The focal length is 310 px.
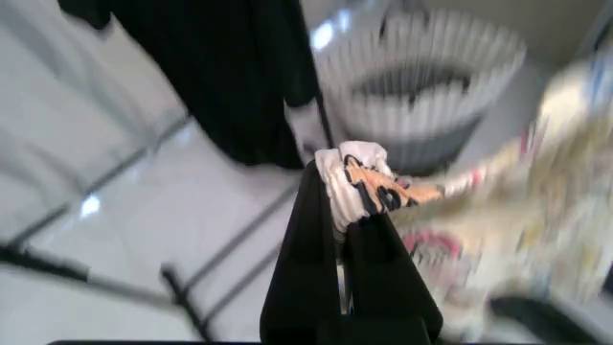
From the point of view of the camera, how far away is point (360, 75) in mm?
991

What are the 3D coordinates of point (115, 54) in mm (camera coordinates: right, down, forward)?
(-735, -464, 1193)

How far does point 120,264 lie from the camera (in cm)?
119.1

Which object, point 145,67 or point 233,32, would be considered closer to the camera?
point 233,32

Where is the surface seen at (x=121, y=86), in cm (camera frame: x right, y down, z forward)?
(-75.8, -35.8, 127.0)

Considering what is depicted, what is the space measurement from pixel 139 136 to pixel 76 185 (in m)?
0.339

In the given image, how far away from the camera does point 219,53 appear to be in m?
0.492

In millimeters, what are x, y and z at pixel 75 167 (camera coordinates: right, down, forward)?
(-991, -28, 1326)

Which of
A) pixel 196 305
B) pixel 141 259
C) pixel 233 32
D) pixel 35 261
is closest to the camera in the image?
pixel 233 32

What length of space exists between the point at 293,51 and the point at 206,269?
89.2 cm

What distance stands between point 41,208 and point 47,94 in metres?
0.521

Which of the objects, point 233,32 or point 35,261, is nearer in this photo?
point 233,32

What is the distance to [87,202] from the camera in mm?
1382

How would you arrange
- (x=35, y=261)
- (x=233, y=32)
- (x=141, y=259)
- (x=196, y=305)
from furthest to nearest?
(x=141, y=259) → (x=196, y=305) → (x=35, y=261) → (x=233, y=32)

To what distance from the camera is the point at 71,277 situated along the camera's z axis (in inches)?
24.71

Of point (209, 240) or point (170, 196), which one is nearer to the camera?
point (209, 240)

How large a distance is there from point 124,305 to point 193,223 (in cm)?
36.4

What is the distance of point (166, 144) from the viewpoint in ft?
4.856

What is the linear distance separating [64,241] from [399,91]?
149.7 centimetres

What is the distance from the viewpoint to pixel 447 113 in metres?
0.779

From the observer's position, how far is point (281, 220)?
44.86 inches

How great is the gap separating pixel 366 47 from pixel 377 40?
0.037 meters

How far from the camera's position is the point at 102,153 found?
136.4cm
